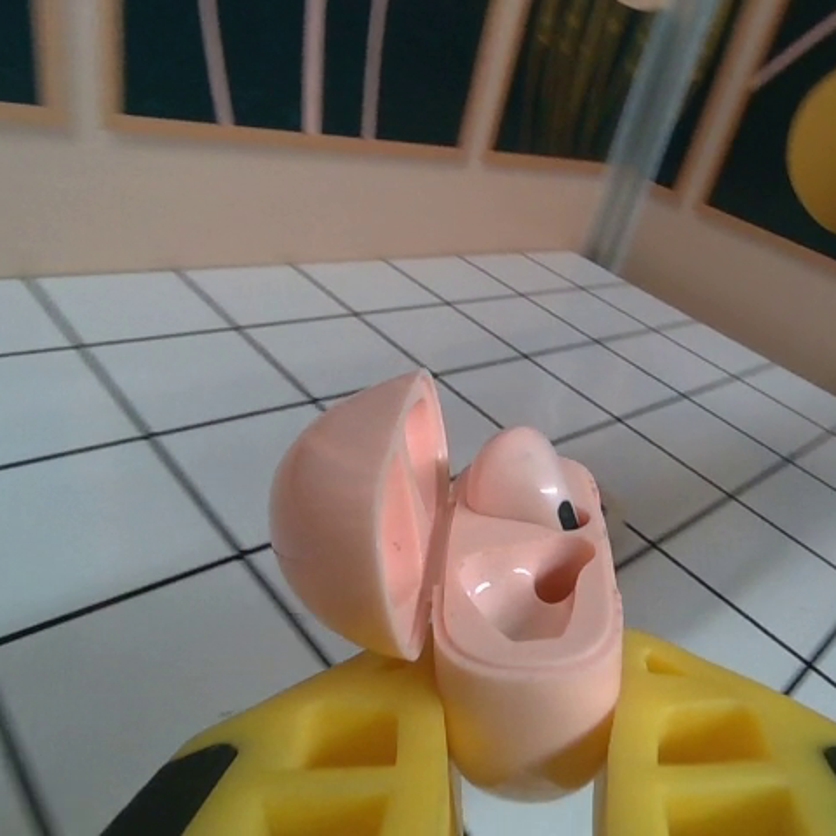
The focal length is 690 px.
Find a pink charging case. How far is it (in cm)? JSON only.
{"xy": [380, 544], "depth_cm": 6.7}
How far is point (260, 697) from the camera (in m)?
0.253
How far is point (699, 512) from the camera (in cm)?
44.0
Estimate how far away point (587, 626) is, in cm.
7.1
